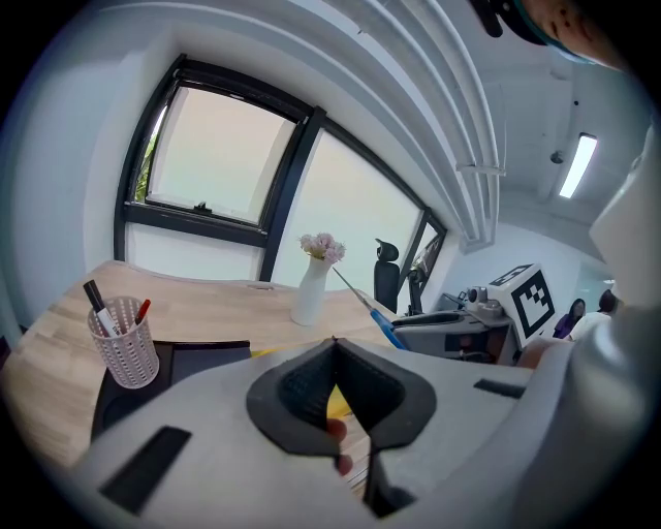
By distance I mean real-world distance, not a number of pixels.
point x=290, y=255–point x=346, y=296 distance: 50.2 centimeters
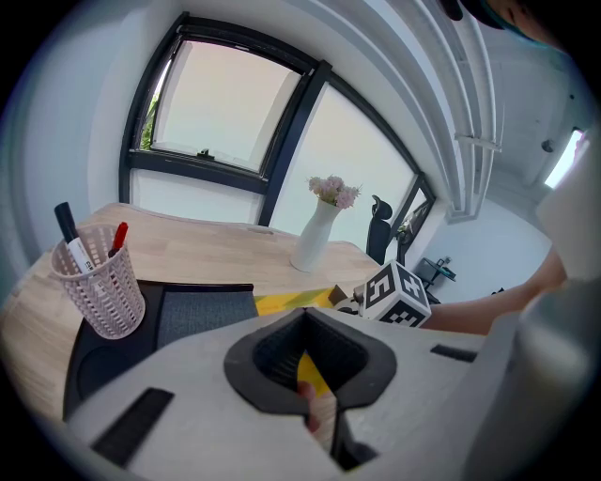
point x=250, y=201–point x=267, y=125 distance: 53.4 centimeters
